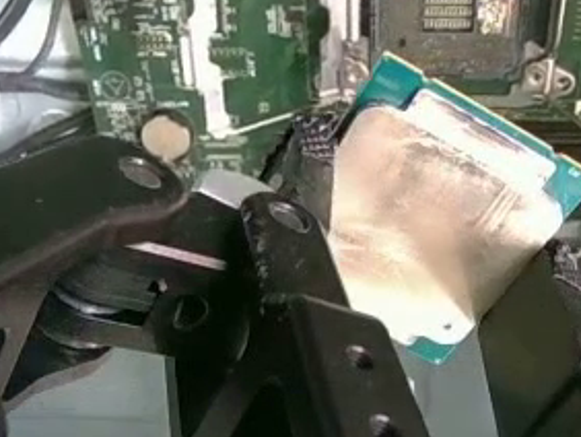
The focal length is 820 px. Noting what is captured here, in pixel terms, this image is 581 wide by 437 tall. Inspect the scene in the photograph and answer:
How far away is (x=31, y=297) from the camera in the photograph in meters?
0.09

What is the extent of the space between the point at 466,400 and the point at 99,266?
0.19 metres

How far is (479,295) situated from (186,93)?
0.694 ft

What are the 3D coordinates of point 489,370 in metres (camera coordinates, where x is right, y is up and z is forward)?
(0.036, -0.027, 0.144)

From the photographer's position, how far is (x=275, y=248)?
0.10 m

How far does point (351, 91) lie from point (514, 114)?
2.61 inches

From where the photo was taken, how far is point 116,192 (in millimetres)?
100

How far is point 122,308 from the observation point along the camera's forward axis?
10.5 centimetres

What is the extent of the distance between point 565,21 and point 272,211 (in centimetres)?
23.0

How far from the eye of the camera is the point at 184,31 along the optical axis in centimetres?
32.5

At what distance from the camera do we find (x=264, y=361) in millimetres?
91

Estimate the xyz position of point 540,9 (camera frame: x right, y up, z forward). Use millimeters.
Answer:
(93, 78, 302)

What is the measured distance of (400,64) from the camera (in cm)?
13.3

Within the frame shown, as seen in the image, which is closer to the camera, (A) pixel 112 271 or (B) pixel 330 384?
(B) pixel 330 384

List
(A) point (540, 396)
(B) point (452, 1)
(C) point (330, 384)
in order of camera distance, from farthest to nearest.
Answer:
(B) point (452, 1) > (A) point (540, 396) > (C) point (330, 384)

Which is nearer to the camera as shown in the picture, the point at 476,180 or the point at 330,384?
the point at 330,384

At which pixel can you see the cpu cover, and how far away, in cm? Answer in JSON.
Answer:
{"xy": [260, 40], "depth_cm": 32.3}

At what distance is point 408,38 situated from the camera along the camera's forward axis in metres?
0.31
